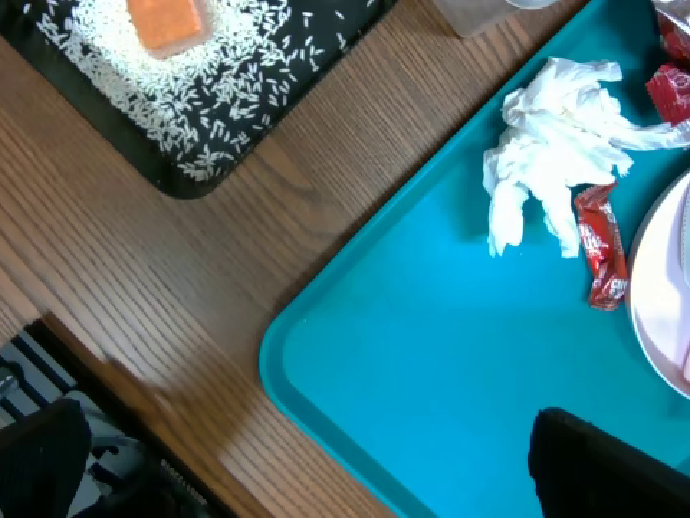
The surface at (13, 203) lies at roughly 29.4 centimeters from the camera.
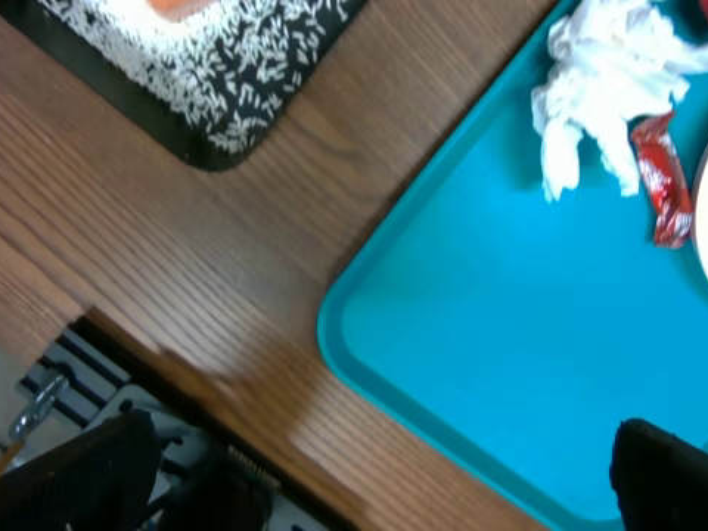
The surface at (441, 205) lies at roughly 29.7 centimeters from the camera.
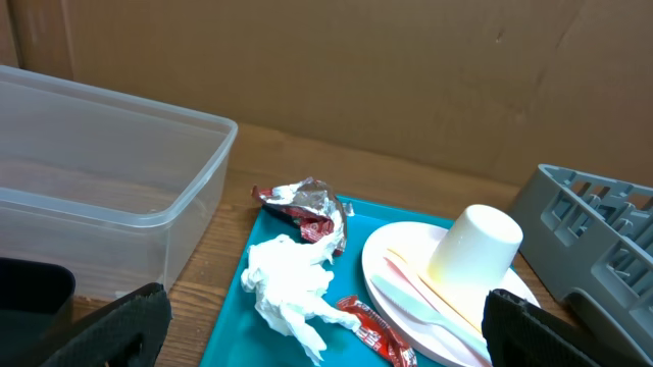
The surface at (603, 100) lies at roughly 57.1 centimeters from the camera.
